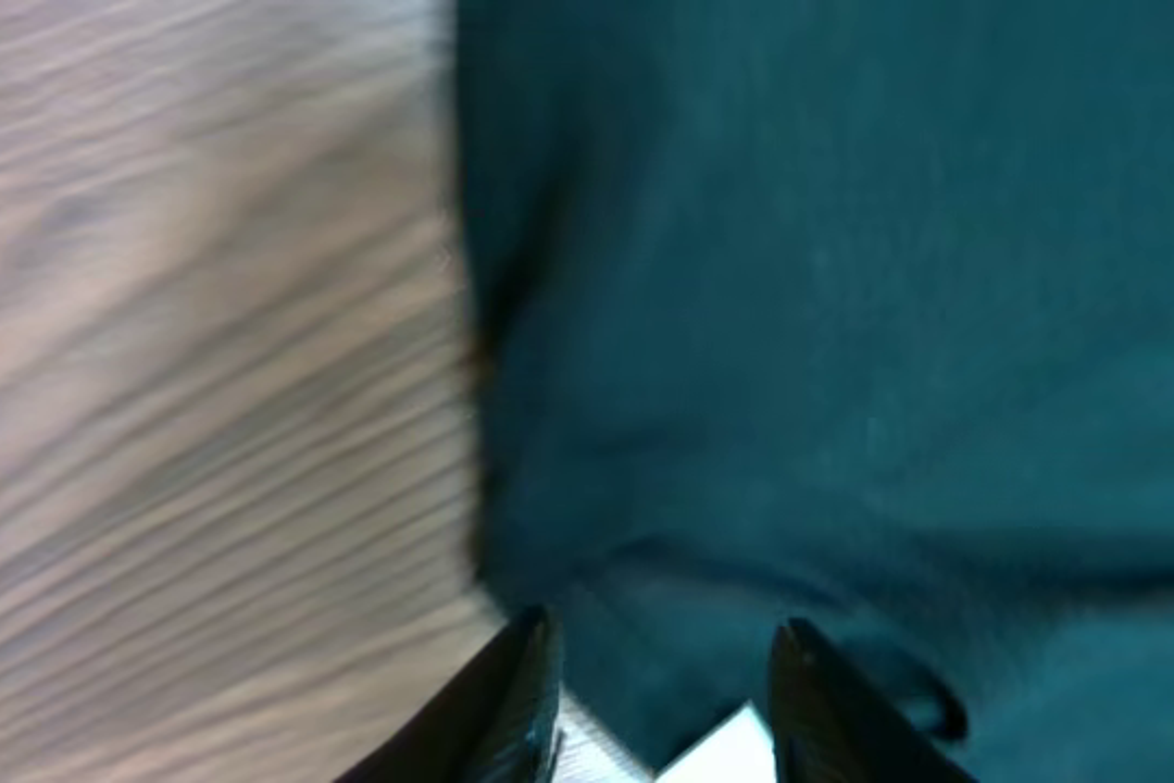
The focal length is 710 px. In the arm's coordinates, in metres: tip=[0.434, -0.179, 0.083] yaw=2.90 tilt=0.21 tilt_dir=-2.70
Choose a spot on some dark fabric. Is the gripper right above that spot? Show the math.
Dark fabric: pixel (916, 251)
Going straight down, the gripper lands at: (608, 418)
Gap right in the picture ~ 0.078 m
Gap up in the picture ~ 0.041 m
Picture right, in the arm's axes = (cos(yaw), sin(yaw)) = (cos(2.90), sin(2.90)) = (-0.971, 0.239)
Picture up, in the arm's axes = (-sin(yaw), cos(yaw)) = (-0.239, -0.971)
Move = gap right * picture right + gap up * picture up = 0.078 * (-0.971, 0.239) + 0.041 * (-0.239, -0.971) = (-0.086, -0.021) m
New position = tip + move = (0.434, -0.179) + (-0.086, -0.021) = (0.348, -0.200) m
Distance to move = sqrt((-0.086)**2 + (-0.021)**2) = 0.089 m
Lined up (within 0.02 m)? 0.089 >= 0.02, so no
